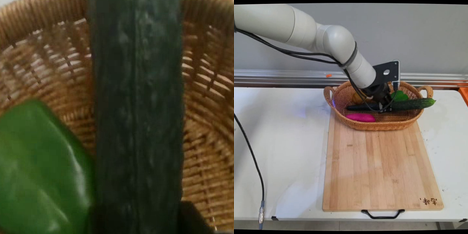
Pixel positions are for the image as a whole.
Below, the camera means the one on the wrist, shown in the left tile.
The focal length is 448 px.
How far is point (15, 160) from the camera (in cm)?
22.0
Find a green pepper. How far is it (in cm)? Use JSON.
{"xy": [27, 178], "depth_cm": 21.6}
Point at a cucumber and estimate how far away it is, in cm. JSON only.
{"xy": [139, 125], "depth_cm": 16.8}
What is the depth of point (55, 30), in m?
0.253
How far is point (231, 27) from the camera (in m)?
0.207
